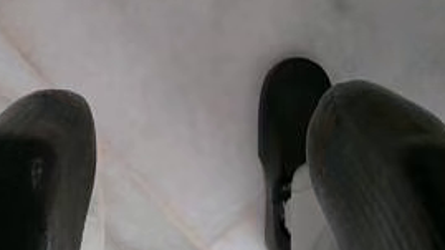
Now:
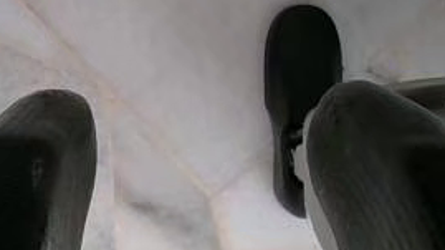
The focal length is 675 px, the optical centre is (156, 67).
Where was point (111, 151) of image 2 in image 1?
[102, 201]
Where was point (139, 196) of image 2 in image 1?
[130, 248]
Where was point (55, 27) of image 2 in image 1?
[49, 77]
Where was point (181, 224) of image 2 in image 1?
out of view
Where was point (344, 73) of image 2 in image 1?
hidden
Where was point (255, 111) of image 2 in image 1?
[246, 163]
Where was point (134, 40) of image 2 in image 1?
[127, 91]
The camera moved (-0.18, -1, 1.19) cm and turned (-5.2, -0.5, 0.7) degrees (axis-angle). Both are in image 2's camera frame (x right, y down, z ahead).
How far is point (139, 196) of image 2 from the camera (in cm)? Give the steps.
Same point in image 1: (130, 248)
Lens distortion: small
Corrected for the turn = (130, 248) rotated by (5.2, 0.5, -0.7) degrees = (138, 184)
Parallax in y = 184 - 196 = -12 px
Pixels from centre = 184 - 67 = 117 px
Depth = (focal length × move down - pixels from centre × move ahead) / parallax = (675 × (-1) - 117 × 1.19) / (-12) = (-675 - 139.23) / (-12) = -814.23 / (-12) = 67.9 cm
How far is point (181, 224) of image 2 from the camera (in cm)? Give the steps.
Same point in image 1: out of view, so can't triangulate
Depth by eye ≈ 67.3 cm
